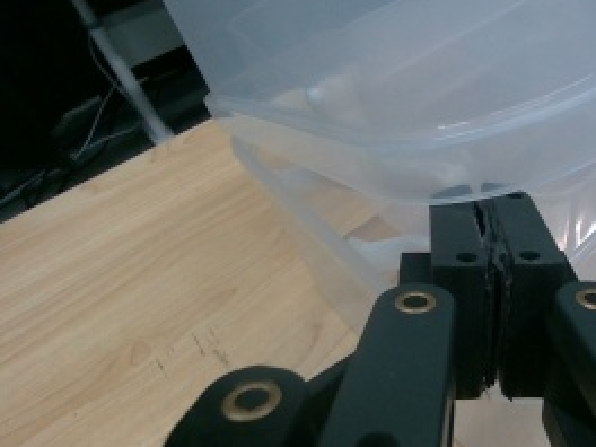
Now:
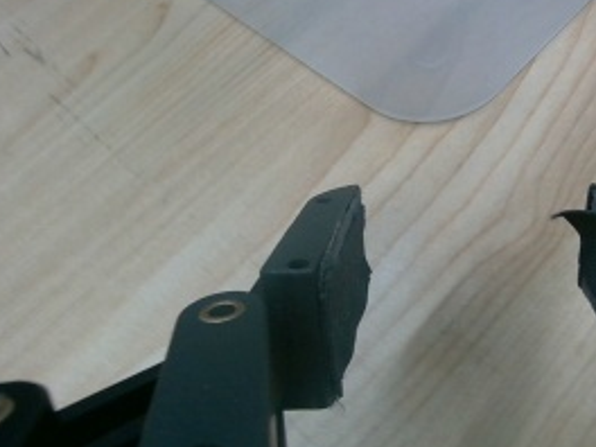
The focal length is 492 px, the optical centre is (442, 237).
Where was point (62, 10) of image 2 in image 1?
[244, 318]
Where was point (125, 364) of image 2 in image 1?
out of view
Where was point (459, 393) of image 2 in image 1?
out of view
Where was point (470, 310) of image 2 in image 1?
out of view
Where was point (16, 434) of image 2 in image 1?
on the gripper
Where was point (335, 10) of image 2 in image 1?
hidden
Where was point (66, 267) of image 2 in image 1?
out of view
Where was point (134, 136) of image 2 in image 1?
out of view
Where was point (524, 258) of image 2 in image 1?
out of view
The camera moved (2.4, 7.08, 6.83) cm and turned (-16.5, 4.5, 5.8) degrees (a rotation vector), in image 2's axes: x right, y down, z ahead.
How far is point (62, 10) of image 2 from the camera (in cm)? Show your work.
Same point in image 1: (244, 318)
Lens distortion: small
Corrected for the turn = (244, 318) rotated by (16.5, -4.5, -5.8) degrees = (202, 198)
Disparity in y = 198 - 10 = 188 px
Pixels from centre = 198 - 237 = -39 px
Depth = (focal length × move down - pixels from centre × move ahead) / disparity = (492 × 7.08 - (-39) × 6.83) / 188 = (3483.36 - (-266.37)) / 188 = 3749.73 / 188 = 19.9 cm
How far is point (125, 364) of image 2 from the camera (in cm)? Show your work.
Same point in image 1: out of view, so can't triangulate
Depth ≈ 13.1 cm
